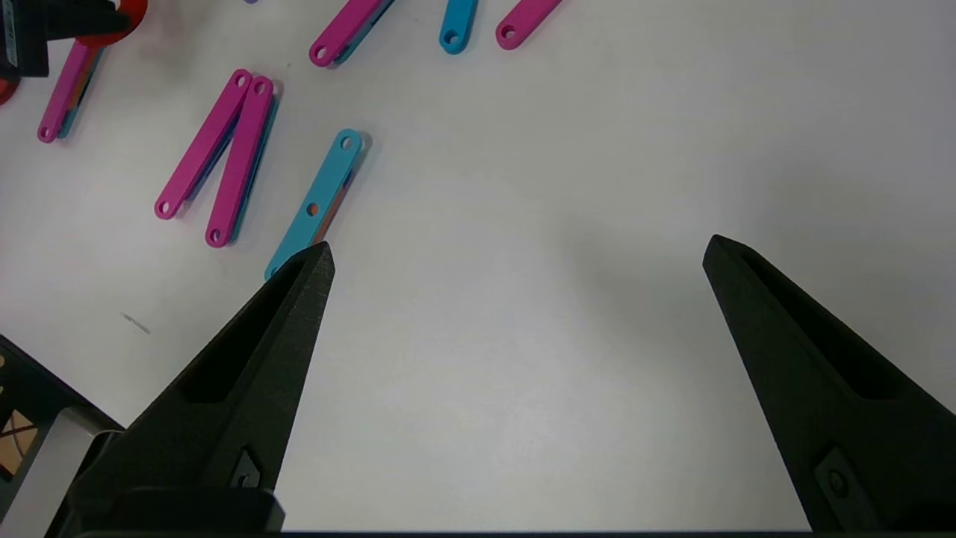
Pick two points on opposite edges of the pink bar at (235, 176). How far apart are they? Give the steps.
Physical span ≈ 12.9 cm
Opposite edges: (215, 247), (264, 77)
Span in the image = √((264 − 215)² + (247 − 77)²) = 177 px
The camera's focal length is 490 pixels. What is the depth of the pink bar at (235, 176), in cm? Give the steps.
Distance = focal length × physical span ÷ span in the image = 490 × 12.9 ÷ 177 = 35.7 cm
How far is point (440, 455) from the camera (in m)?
0.289
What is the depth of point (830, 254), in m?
0.244
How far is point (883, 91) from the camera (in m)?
0.247
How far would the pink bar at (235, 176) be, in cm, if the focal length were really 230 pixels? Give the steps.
Distance = focal length × physical span ÷ span in the image = 230 × 12.9 ÷ 177 = 16.8 cm
